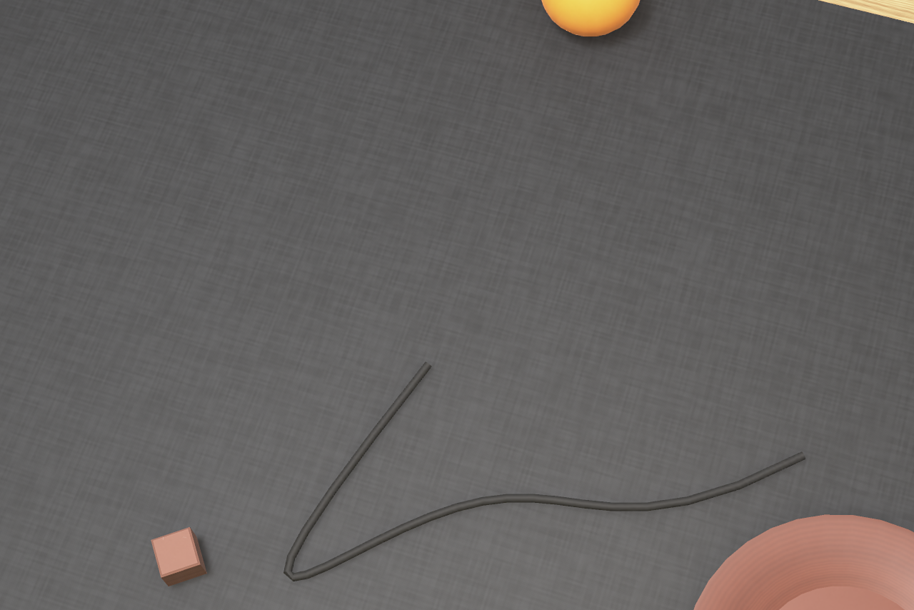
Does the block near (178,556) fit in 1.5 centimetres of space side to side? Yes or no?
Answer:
No.
